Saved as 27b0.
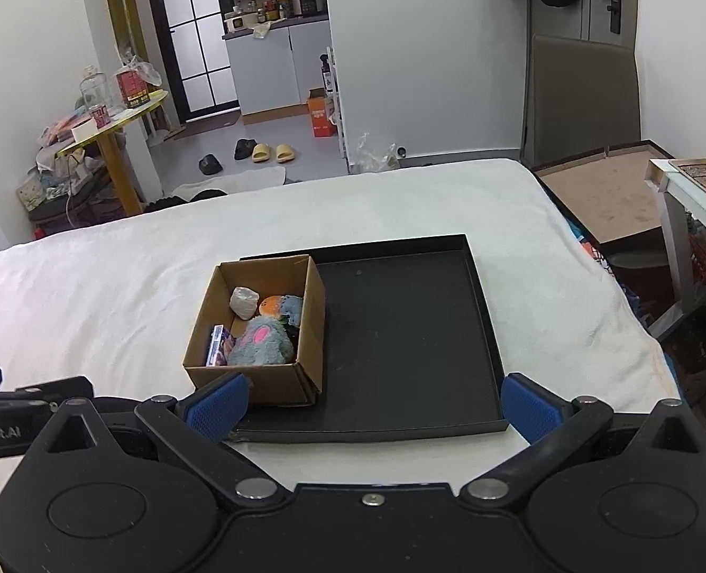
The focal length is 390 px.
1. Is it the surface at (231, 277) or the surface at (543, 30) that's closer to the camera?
The surface at (231, 277)
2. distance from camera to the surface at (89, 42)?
1.29 m
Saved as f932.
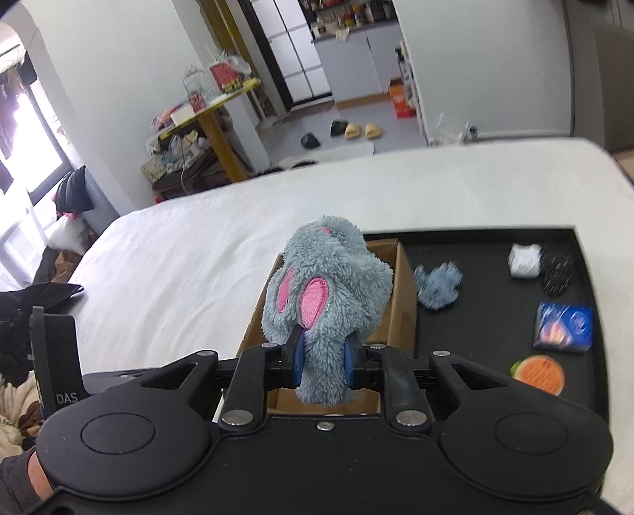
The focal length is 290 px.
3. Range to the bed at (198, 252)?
0.67 m
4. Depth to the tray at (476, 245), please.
0.40 m
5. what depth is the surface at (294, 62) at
2.73 m
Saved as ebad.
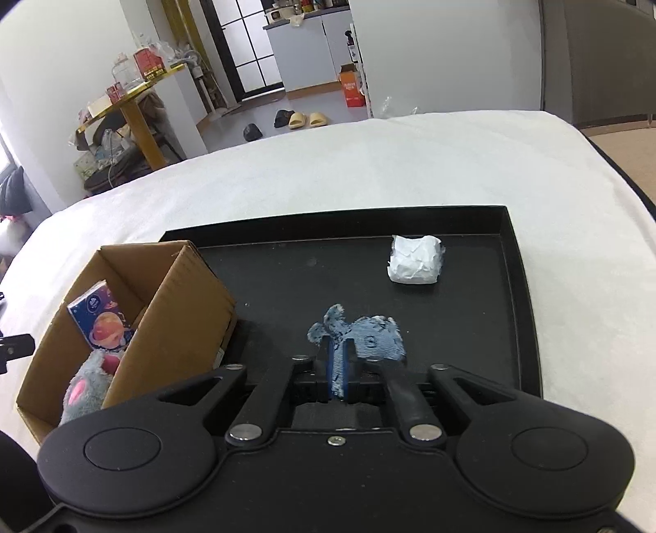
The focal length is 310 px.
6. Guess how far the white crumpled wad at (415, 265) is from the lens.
0.24 m
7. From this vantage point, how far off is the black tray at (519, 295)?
0.21 m
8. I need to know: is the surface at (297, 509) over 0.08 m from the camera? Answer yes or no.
No
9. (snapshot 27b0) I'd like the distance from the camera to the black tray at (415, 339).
0.54 m
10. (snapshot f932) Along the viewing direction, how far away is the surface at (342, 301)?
0.12 m
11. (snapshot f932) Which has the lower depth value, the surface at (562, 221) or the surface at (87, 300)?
The surface at (562, 221)
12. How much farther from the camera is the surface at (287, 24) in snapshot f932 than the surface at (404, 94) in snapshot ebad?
1.08 m
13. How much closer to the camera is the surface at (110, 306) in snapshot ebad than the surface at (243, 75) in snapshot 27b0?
2.36 m
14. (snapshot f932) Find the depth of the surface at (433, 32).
1.08 m
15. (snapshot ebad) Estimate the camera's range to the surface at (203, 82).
2.49 m
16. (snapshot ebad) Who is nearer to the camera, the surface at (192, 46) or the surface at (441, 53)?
The surface at (441, 53)
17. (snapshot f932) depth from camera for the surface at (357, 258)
0.13 m
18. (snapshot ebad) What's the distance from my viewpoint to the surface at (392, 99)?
1.33 m
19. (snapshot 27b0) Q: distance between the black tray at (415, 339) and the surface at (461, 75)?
1.56 m
